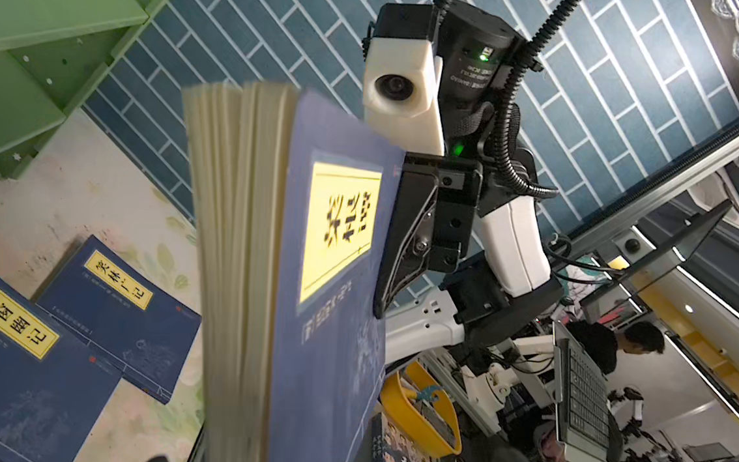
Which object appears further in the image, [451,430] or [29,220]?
[451,430]

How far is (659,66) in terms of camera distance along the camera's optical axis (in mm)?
731

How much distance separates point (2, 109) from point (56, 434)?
0.30m

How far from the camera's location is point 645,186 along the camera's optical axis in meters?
0.81

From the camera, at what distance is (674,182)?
79.0 centimetres

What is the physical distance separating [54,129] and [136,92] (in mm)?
305

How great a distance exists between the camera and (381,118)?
0.718 feet

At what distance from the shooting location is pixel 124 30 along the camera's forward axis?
44.0 cm

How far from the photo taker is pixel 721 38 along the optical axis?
0.72 meters

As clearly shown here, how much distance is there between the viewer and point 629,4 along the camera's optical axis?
69.3 cm

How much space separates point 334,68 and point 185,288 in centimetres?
41.4

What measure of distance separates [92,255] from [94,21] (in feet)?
0.98

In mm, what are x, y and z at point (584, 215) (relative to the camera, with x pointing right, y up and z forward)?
(384, 26, 838)

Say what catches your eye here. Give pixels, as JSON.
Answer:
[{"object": "held book", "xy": [332, 332]}, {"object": "pages", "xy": [237, 265]}]

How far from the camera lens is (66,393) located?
424 mm

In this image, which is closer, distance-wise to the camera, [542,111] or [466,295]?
[466,295]

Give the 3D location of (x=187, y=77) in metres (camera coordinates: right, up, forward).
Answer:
(-0.324, 0.251, 0.736)

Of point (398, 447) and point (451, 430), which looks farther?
point (451, 430)
